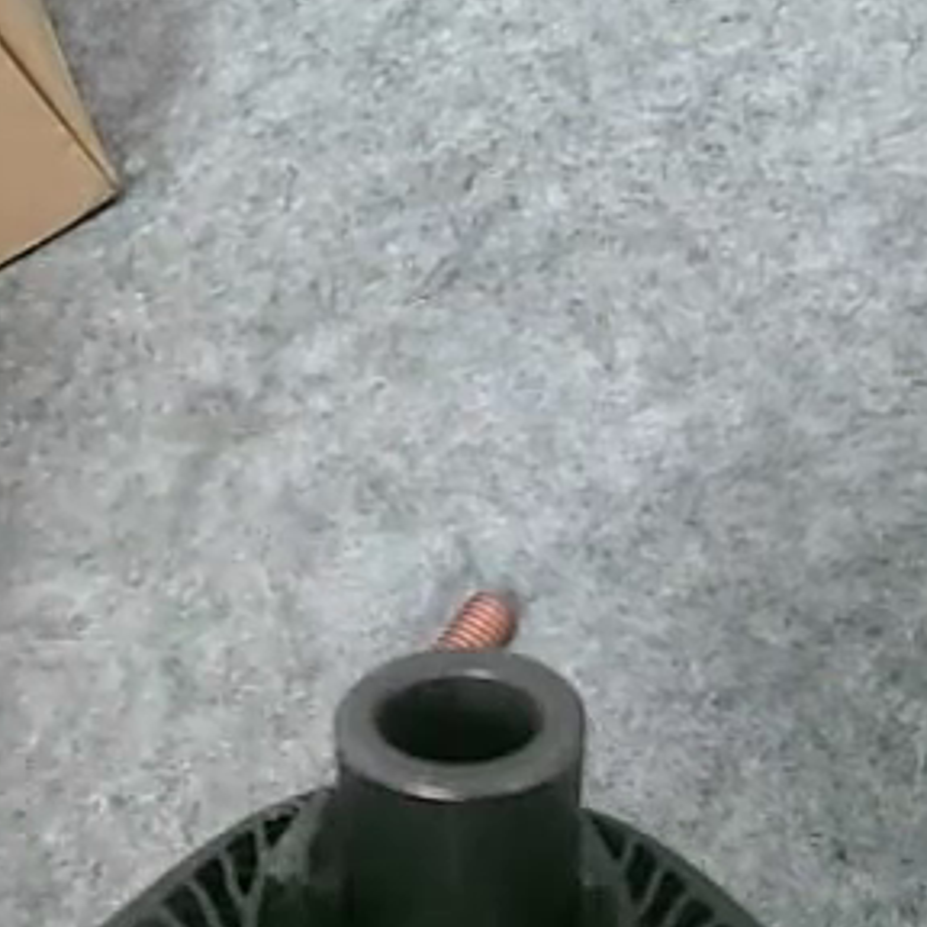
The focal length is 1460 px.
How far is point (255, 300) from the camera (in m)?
0.294
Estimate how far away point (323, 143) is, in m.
0.306
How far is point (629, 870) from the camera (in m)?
0.122
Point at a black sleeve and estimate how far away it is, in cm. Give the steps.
Pixel: (461, 896)
Opposite edges: (315, 882), (576, 891)
Span in the image = √((576 − 315)² + (891 − 882)²) = 261 px
Physical span ≈ 2.1 cm
Depth = focal length × physical span ÷ span in the image = 1460 × 2.1 ÷ 261 = 11.7 cm
